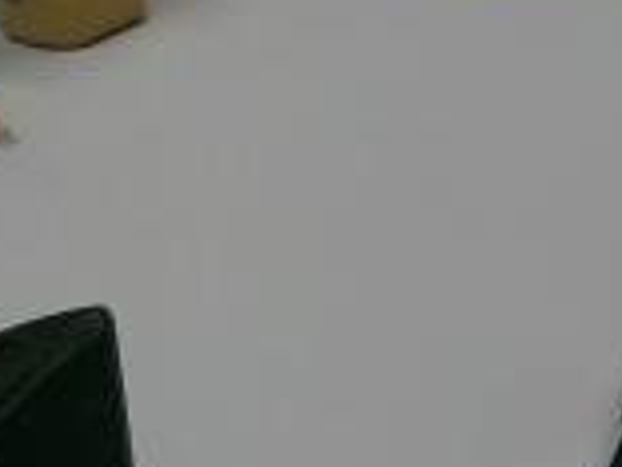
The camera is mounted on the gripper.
Weighing pixel <452, 405> against pixel <396, 309> for camera distance, the nearer is pixel <452, 405>.
The photo places pixel <420, 313> at a depth of 23.8 centimeters.
From the viewpoint of this photo, pixel <261, 25> is 46.3 centimeters away.
